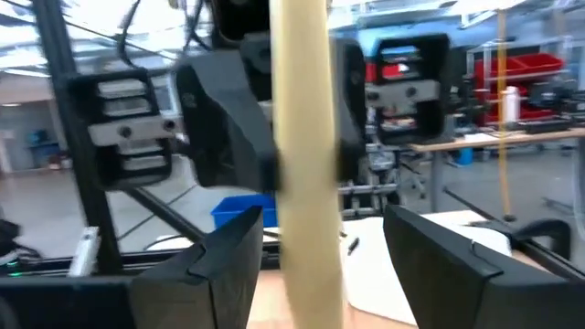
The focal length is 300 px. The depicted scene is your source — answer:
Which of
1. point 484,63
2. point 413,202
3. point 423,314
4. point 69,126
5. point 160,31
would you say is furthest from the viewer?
point 484,63

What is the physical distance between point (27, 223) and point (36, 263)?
3.853 meters

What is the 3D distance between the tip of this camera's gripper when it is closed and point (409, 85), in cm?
9.2

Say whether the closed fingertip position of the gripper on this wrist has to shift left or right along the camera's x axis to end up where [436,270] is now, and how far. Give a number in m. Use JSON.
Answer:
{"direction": "right", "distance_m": 0.025}

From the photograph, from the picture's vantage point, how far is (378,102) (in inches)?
6.19

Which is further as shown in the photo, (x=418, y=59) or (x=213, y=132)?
(x=418, y=59)

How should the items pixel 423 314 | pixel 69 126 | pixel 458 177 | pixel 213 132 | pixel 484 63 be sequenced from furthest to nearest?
1. pixel 484 63
2. pixel 458 177
3. pixel 69 126
4. pixel 213 132
5. pixel 423 314

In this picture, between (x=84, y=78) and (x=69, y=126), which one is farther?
(x=69, y=126)

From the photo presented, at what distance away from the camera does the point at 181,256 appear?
0.067 meters

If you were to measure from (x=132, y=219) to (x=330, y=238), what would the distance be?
3.816 meters

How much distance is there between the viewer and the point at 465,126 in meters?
2.307

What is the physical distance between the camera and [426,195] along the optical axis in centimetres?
302.5

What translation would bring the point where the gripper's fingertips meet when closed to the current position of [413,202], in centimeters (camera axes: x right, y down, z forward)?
(116.7, 34.0, 281.5)

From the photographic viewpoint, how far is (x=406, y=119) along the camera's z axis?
171 mm

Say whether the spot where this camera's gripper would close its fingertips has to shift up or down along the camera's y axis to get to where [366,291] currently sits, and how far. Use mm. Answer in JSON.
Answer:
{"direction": "down", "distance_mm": 158}

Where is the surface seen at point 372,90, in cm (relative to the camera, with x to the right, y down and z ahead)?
(4.1, -3.9, 15.5)

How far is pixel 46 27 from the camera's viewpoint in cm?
45.3

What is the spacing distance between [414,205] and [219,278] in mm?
3041

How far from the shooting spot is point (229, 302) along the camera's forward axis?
7.0 centimetres

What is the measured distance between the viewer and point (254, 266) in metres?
0.091

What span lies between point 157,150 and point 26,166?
566.9 cm

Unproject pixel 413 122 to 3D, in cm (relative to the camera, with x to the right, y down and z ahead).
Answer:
(6.9, -2.6, 17.2)

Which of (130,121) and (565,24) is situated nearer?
(130,121)

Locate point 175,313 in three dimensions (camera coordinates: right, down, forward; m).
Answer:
(-0.018, 0.023, 0.045)

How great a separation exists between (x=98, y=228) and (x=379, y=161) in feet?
6.133

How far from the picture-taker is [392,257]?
98mm

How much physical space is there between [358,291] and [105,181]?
368 millimetres
